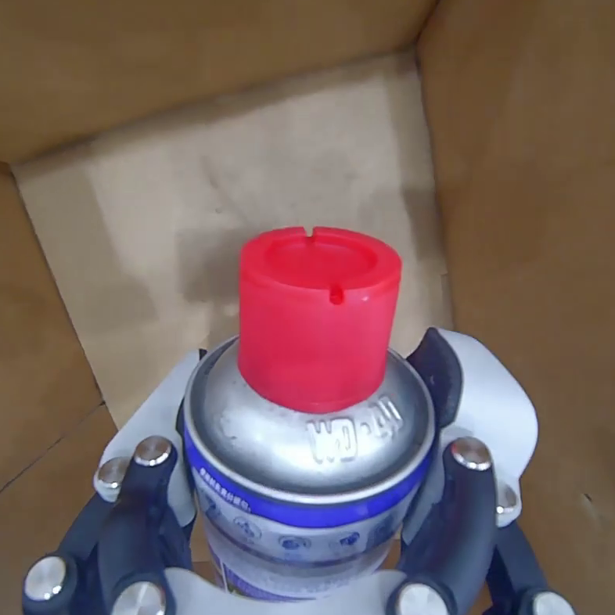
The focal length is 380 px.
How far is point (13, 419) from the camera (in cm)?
16.6
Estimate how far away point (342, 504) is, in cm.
7.3
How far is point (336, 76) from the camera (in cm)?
17.7
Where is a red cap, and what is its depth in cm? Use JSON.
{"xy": [315, 317], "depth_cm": 6.4}
